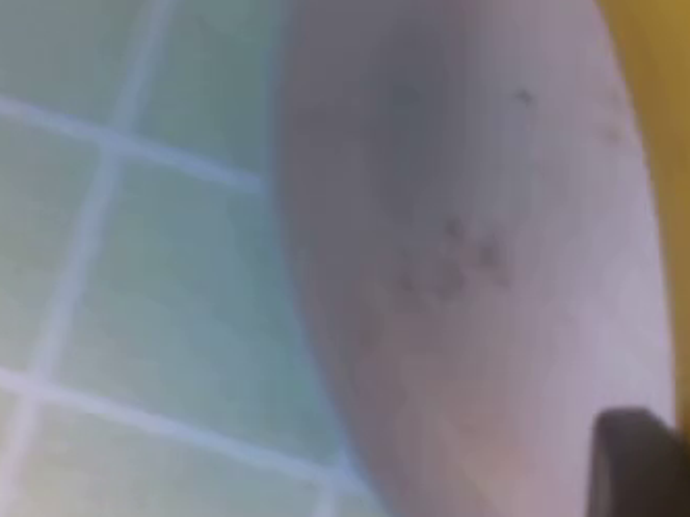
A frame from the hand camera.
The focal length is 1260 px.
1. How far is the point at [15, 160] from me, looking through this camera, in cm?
~20.3 centimeters.
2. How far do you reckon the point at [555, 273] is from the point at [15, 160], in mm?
~87 millimeters.
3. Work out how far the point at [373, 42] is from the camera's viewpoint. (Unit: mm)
~184 millimeters.
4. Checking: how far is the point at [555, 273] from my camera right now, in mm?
~182 millimeters.
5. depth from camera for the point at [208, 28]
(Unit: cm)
~19.9 centimeters.
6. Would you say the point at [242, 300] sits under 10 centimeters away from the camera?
No.
